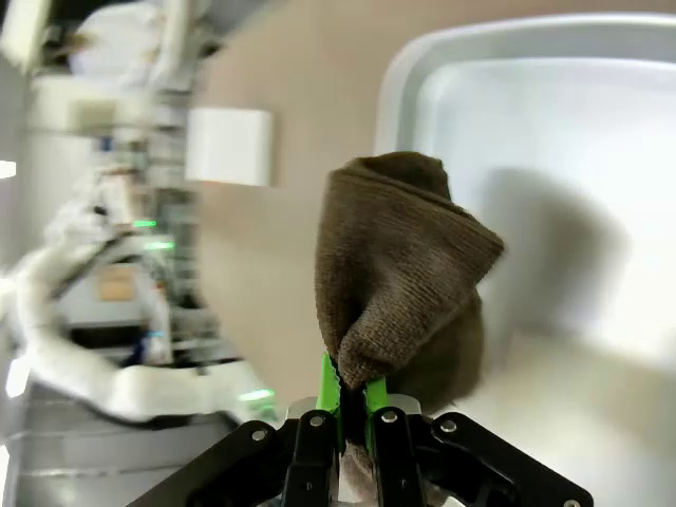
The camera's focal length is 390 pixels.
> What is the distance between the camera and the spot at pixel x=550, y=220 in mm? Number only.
209
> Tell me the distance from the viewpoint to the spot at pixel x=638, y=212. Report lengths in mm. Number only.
155
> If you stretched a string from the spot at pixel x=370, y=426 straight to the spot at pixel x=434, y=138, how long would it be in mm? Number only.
252
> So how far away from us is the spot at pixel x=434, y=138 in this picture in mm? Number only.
293
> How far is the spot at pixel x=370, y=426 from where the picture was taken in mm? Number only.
103
